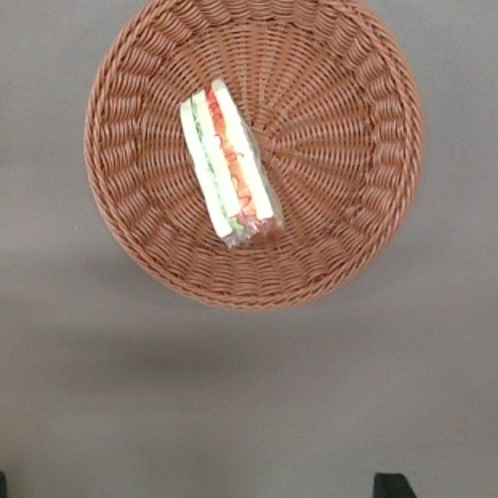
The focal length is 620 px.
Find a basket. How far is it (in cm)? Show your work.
Position in the image: (317, 74)
Opposite edges: (133, 258), (376, 16)
Size in pixels = √((376 - 133)² + (258 - 16)²) = 343 px
Real size ≈ 29.3 cm
Depth = focal length · real size / size in pixels = 620 · 29.3 / 343 = 53.0 cm
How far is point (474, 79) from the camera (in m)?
0.568
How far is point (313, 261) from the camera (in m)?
0.589
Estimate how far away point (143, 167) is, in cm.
58.8
